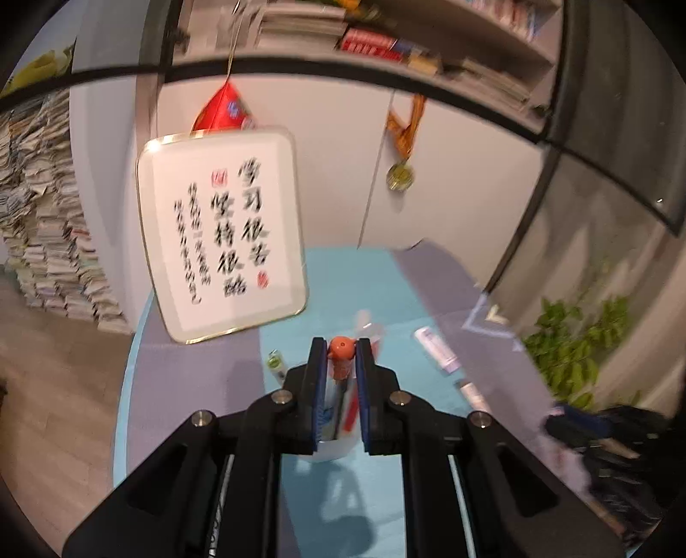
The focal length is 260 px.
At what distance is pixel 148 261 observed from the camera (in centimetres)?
23.2

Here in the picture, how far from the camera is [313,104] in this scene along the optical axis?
44.7 centimetres

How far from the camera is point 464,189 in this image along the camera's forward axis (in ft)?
2.054

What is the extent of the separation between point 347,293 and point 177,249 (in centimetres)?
24.8

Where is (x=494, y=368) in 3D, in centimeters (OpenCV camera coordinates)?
(22.1, 12.9, 32.4)

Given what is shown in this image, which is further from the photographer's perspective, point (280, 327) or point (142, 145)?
point (142, 145)

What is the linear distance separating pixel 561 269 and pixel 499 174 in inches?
14.29

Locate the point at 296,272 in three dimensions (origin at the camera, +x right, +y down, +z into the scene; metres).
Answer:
(-0.062, -0.010, 0.332)

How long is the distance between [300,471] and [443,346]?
0.238 metres

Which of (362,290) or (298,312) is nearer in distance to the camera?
(298,312)

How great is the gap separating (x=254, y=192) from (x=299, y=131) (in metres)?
0.290

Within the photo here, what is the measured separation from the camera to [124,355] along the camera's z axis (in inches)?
27.32

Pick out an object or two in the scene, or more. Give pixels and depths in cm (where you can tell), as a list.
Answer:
- white pen cup (328,448)
- orange pen (341,358): 11.5 cm

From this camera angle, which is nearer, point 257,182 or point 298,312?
point 257,182

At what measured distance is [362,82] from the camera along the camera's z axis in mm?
442

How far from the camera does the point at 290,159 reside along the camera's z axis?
0.953 ft

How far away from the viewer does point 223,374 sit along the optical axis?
26.0 centimetres

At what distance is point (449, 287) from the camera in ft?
1.489
